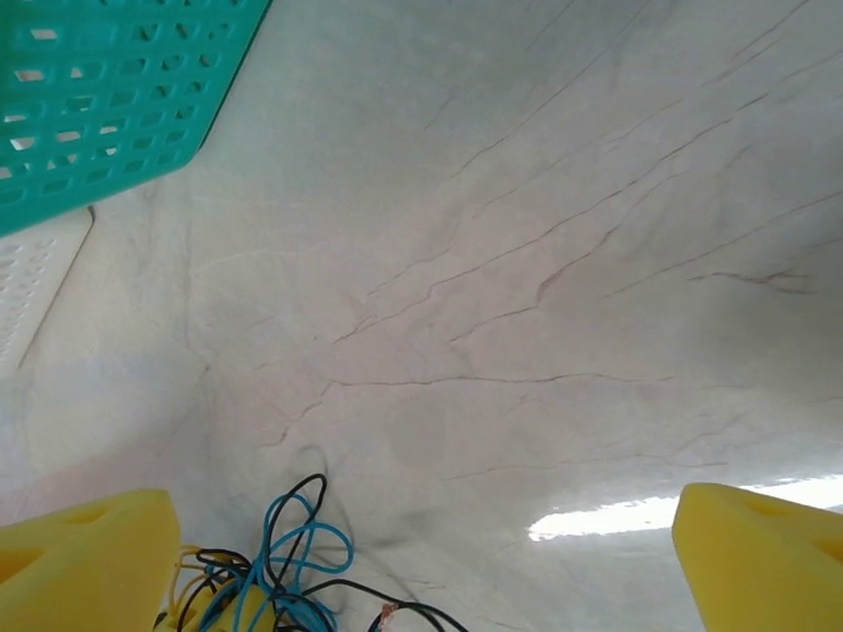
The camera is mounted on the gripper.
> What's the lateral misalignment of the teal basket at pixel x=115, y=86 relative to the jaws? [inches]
Left by 3.2 inches
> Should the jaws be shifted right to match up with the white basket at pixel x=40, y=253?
No
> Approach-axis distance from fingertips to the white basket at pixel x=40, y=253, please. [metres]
0.181 metres
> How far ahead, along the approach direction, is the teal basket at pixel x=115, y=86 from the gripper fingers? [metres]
0.082 metres
